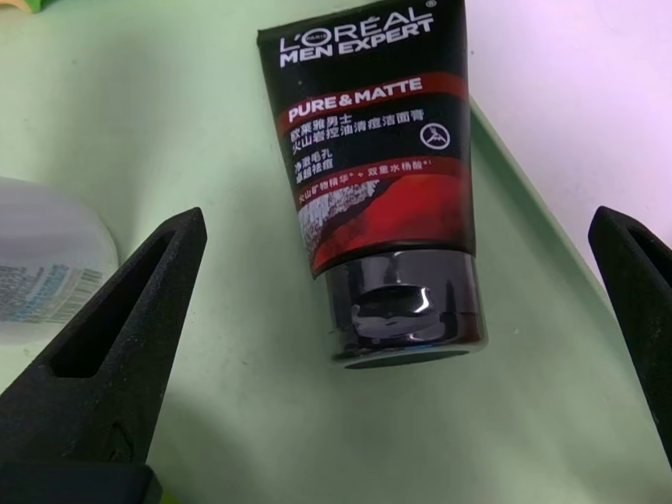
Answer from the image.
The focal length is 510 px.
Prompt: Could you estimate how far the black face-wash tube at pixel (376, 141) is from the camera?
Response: 5.8 in from the camera.

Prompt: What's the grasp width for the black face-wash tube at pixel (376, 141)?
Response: I'd estimate 2.1 in.

